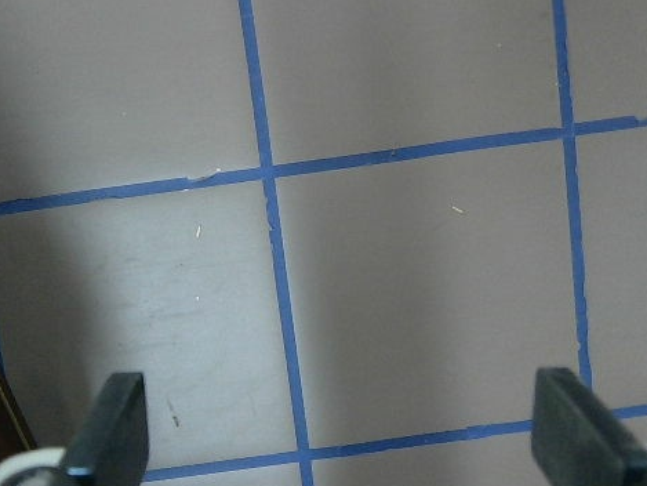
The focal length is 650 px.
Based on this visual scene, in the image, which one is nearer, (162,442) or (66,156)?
(66,156)

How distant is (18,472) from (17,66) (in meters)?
0.453

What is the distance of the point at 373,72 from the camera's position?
0.493 metres

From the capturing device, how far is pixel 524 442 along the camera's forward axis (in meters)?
0.546

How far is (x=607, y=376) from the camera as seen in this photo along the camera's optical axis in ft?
1.773

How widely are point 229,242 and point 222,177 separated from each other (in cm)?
5.1

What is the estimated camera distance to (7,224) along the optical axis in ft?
1.619

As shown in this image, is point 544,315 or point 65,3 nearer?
point 65,3

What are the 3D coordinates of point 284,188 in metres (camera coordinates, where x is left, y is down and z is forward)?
(0.030, -0.043, 0.502)

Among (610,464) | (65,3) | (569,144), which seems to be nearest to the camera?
(610,464)

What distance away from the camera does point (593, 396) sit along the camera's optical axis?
0.432 feet

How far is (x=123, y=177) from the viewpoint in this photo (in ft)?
1.620

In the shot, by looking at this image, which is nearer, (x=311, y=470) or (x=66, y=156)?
(x=66, y=156)

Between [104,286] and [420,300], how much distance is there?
252 mm

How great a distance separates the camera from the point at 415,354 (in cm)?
52.9

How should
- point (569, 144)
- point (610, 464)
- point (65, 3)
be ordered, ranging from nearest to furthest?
point (610, 464), point (65, 3), point (569, 144)

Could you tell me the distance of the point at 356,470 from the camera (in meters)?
0.541

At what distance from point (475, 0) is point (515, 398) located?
316mm

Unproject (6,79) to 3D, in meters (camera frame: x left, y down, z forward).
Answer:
(0.241, -0.124, 0.477)

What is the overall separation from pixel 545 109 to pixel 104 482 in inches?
18.42

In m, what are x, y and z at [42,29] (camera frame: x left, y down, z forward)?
(0.212, -0.161, 0.474)

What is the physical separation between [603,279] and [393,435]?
0.690 ft

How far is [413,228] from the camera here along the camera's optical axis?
0.513m
